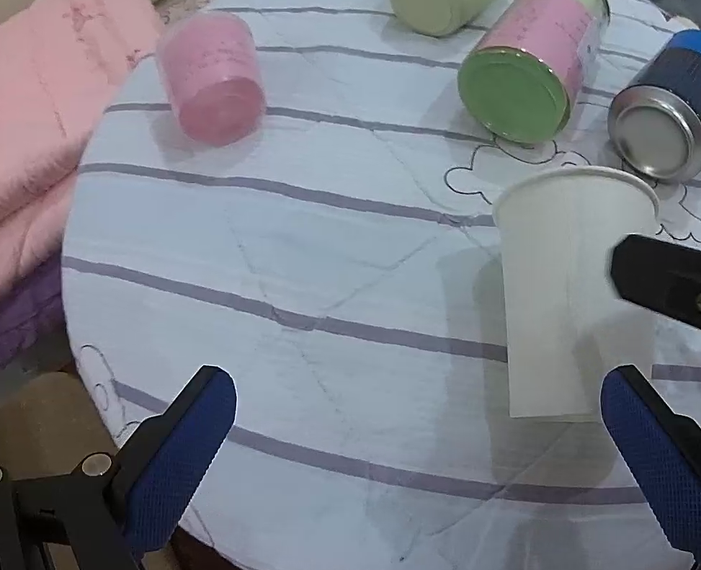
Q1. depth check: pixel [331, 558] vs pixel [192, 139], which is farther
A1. pixel [192, 139]

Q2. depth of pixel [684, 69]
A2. 17.4 cm

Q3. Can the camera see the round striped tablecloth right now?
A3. yes

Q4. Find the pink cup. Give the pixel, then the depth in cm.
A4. [213, 86], 22.3 cm

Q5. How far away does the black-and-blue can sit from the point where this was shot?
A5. 16.8 cm

